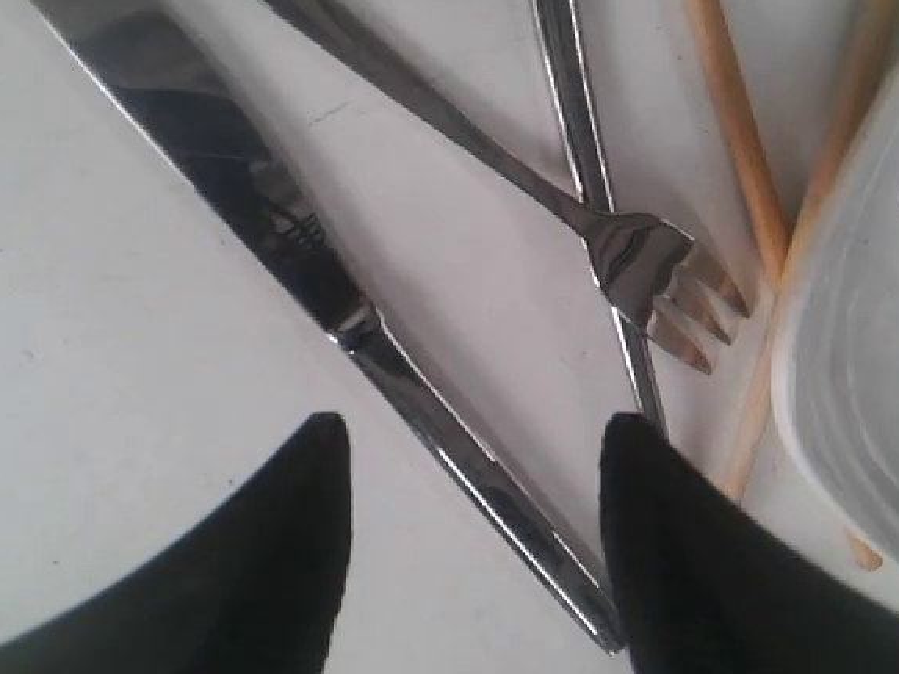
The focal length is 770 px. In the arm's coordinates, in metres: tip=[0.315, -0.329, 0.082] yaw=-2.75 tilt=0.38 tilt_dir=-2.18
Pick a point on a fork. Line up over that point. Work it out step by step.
Fork: pixel (439, 118)
Spot straight below the gripper: (403, 380)
Error right in the picture ~ 0.008 m
Error up in the picture ~ 0.055 m
Picture right, in the arm's axes = (cos(yaw), sin(yaw)) = (cos(-2.75), sin(-2.75)) = (-0.924, -0.382)
Picture up, in the arm's axes = (-sin(yaw), cos(yaw)) = (0.382, -0.924)
Move = error right * picture right + error up * picture up = 0.008 * (-0.924, -0.382) + 0.055 * (0.382, -0.924) = (0.014, -0.054) m
Goal = tip + move = (0.315, -0.329) + (0.014, -0.054) = (0.329, -0.383) m
Distance to move = sqrt(0.014**2 + (-0.054)**2) = 0.056 m
Already lined up (within 0.02 m)? 0.056 >= 0.02, so no
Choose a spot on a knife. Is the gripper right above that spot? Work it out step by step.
Knife: pixel (235, 188)
Spot straight below the gripper: (403, 380)
Error right in the picture ~ -0.032 m
Error up in the picture ~ 0.041 m
Picture right, in the arm's axes = (cos(yaw), sin(yaw)) = (cos(-2.75), sin(-2.75)) = (-0.924, -0.382)
Picture up, in the arm's axes = (-sin(yaw), cos(yaw)) = (0.382, -0.924)
Move = error right * picture right + error up * picture up = -0.032 * (-0.924, -0.382) + 0.041 * (0.382, -0.924) = (0.045, -0.026) m
Goal = tip + move = (0.315, -0.329) + (0.045, -0.026) = (0.360, -0.355) m
Distance to move = sqrt(0.045**2 + (-0.026)**2) = 0.052 m
Lined up (within 0.02 m)? 0.052 >= 0.02, so no
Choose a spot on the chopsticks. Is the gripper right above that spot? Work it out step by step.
Chopsticks: pixel (729, 94)
Spot straight below the gripper: (403, 380)
Error right in the picture ~ 0.074 m
Error up in the picture ~ 0.061 m
Picture right, in the arm's axes = (cos(yaw), sin(yaw)) = (cos(-2.75), sin(-2.75)) = (-0.924, -0.382)
Picture up, in the arm's axes = (-sin(yaw), cos(yaw)) = (0.382, -0.924)
Move = error right * picture right + error up * picture up = 0.074 * (-0.924, -0.382) + 0.061 * (0.382, -0.924) = (-0.045, -0.085) m
Goal = tip + move = (0.315, -0.329) + (-0.045, -0.085) = (0.270, -0.414) m
Distance to move = sqrt((-0.045)**2 + (-0.085)**2) = 0.096 m
Lined up (within 0.02 m)? 0.096 >= 0.02, so no
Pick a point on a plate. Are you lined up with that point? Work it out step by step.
Plate: pixel (893, 314)
Spot straight below the gripper: (403, 380)
Error right in the picture ~ 0.123 m
Error up in the picture ~ 0.009 m
Picture right, in the arm's axes = (cos(yaw), sin(yaw)) = (cos(-2.75), sin(-2.75)) = (-0.924, -0.382)
Picture up, in the arm's axes = (-sin(yaw), cos(yaw)) = (0.382, -0.924)
Move = error right * picture right + error up * picture up = 0.123 * (-0.924, -0.382) + 0.009 * (0.382, -0.924) = (-0.110, -0.055) m
Goal = tip + move = (0.315, -0.329) + (-0.110, -0.055) = (0.205, -0.384) m
Distance to move = sqrt((-0.110)**2 + (-0.055)**2) = 0.123 m
Lined up (within 0.02 m)? 0.123 >= 0.02, so no
